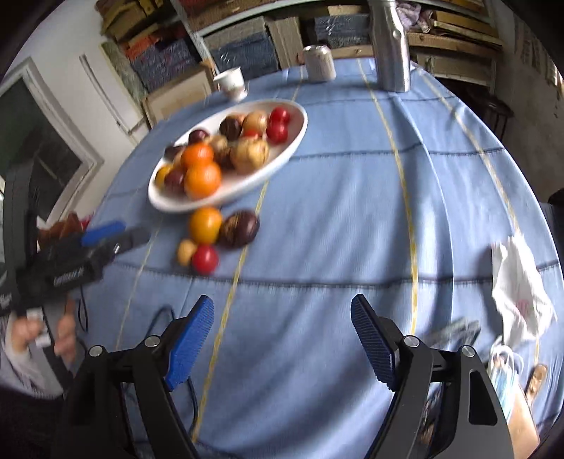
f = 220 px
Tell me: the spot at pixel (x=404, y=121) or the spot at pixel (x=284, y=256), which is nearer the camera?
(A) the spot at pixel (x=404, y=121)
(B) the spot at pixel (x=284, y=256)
(B)
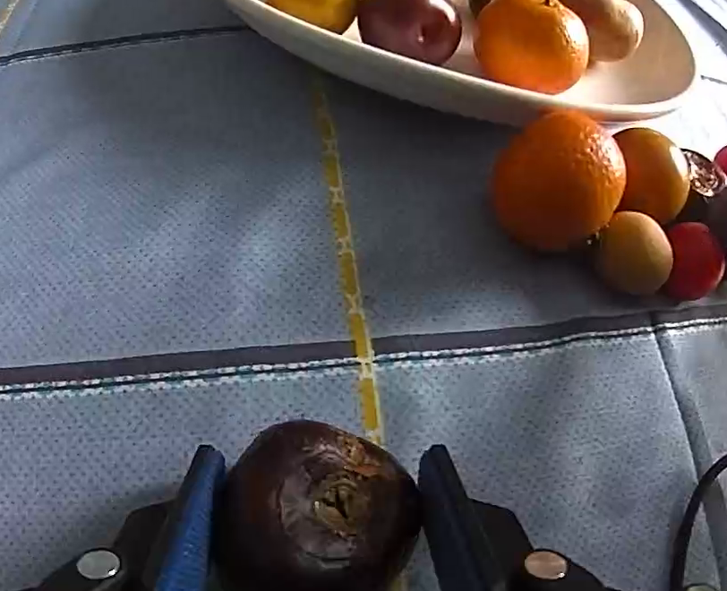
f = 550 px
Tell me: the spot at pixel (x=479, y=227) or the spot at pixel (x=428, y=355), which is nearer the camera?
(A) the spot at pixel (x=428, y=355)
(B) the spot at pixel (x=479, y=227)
(A)
